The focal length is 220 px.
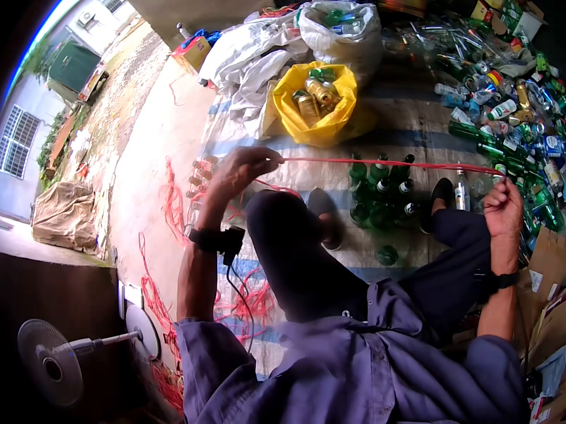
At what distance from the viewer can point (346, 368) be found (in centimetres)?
22.7

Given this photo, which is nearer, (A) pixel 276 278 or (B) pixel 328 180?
(A) pixel 276 278

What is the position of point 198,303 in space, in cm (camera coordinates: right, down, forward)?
(-14.6, 14.8, 32.1)

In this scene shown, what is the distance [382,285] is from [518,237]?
1.030ft

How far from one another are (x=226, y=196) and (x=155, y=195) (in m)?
1.187

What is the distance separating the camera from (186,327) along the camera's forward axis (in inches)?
10.97

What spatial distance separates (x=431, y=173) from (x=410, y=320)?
68.8cm

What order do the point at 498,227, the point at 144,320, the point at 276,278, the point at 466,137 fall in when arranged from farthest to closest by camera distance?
the point at 144,320
the point at 466,137
the point at 276,278
the point at 498,227

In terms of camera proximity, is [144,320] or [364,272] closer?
[364,272]

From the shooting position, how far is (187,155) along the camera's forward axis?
48.37 inches

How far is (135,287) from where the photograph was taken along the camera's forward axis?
118.5 centimetres

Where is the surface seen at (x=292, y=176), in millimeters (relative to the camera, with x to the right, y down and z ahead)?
(39, -156, 953)

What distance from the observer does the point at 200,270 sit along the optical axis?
33.4cm

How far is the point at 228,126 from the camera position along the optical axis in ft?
3.806

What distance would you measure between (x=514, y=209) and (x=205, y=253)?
53.9 cm

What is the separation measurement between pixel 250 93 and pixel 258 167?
30.17 inches

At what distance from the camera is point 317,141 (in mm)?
781

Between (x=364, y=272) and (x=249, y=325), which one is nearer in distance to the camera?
(x=364, y=272)

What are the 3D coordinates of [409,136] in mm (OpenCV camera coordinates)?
(556, -346, 821)

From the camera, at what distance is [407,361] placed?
0.218 metres

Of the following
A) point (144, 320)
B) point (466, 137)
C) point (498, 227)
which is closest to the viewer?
point (498, 227)

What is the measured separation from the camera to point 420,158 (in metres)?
0.791

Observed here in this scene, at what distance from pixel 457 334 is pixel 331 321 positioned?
1.843 feet
